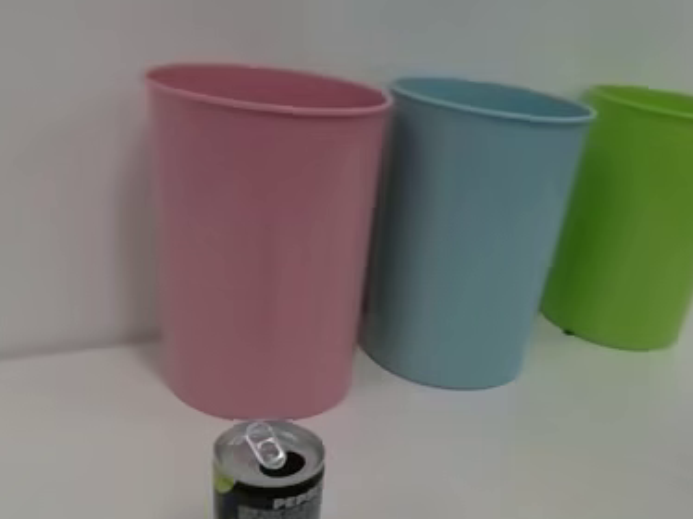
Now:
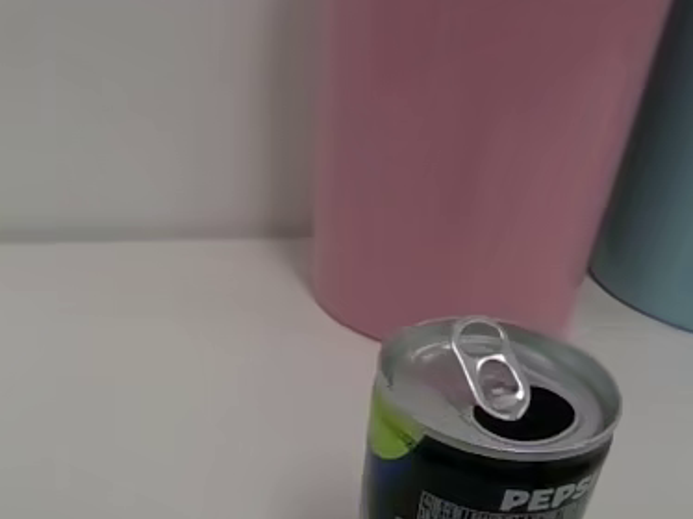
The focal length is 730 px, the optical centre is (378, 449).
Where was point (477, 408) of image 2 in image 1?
[260, 465]
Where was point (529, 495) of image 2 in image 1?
[284, 500]
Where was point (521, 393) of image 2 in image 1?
[281, 455]
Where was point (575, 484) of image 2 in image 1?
[306, 493]
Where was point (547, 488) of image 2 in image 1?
[293, 496]
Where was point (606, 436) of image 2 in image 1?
[320, 467]
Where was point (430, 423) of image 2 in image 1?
[239, 474]
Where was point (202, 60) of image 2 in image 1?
[68, 230]
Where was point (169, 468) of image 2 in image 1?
[91, 516]
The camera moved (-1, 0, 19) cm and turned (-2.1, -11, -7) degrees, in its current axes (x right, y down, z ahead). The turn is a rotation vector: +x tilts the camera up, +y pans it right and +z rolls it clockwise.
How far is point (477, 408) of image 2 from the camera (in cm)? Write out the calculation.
In image 1: (260, 465)
Lens distortion: small
Corrected for the turn = (260, 465) rotated by (2.1, 11, 7) degrees = (401, 432)
Disparity in x = 401 - 477 = -76 px
Pixels from centre = 401 - 378 = 23 px
Depth = (focal length · move right - pixels from centre · move ahead) / disparity = (730 · (-1) - 23 · 19) / (-76) = (-730 - 437) / (-76) = -1167 / (-76) = 15.4 cm
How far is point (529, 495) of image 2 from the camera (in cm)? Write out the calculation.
In image 1: (284, 500)
Lens distortion: small
Corrected for the turn = (284, 500) rotated by (2.1, 11, 7) degrees = (421, 470)
Disparity in x = 421 - 529 = -108 px
Pixels from centre = 421 - 378 = 43 px
Depth = (focal length · move right - pixels from centre · move ahead) / disparity = (730 · (-1) - 43 · 19) / (-108) = (-730 - 817) / (-108) = -1547 / (-108) = 14.3 cm
